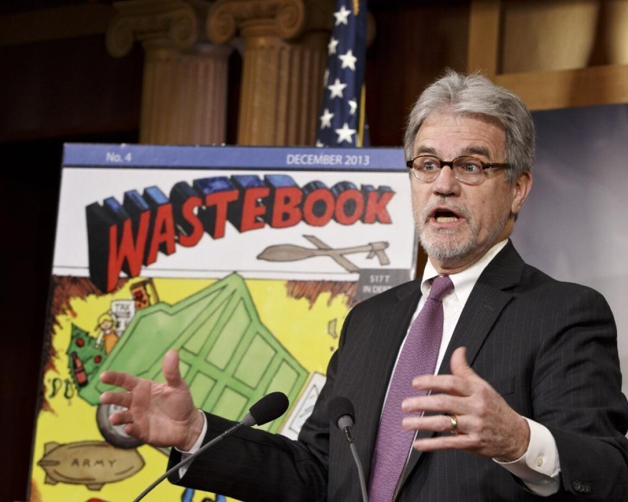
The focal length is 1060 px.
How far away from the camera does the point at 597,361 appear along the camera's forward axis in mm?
2046

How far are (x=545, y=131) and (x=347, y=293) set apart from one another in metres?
1.65

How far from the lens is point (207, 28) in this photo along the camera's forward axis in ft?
17.5

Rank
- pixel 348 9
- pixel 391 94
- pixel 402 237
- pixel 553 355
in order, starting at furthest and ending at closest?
pixel 391 94, pixel 348 9, pixel 402 237, pixel 553 355

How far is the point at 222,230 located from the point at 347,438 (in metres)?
1.67

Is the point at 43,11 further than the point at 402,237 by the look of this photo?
Yes

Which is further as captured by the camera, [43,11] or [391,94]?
[43,11]

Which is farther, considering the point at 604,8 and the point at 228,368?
the point at 604,8

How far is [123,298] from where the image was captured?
3621mm

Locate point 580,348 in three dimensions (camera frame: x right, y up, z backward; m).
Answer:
(0.52, -0.19, -2.07)

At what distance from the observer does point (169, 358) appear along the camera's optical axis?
205 centimetres

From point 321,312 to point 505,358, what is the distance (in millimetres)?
1388

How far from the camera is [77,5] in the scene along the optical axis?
637cm

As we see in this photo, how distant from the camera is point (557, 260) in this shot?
4.52m

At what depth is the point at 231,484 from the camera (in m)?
2.32

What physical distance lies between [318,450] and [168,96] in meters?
3.40

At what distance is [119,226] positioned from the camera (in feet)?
12.1

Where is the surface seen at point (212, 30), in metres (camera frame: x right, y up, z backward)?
(-0.51, 1.11, -5.32)

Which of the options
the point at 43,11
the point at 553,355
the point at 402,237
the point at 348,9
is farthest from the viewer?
the point at 43,11

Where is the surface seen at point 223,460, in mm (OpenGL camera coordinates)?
(-197, -456, -2310)

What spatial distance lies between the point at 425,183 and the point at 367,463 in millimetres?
638

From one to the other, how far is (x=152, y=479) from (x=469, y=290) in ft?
4.97

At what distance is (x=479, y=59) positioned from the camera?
492 centimetres
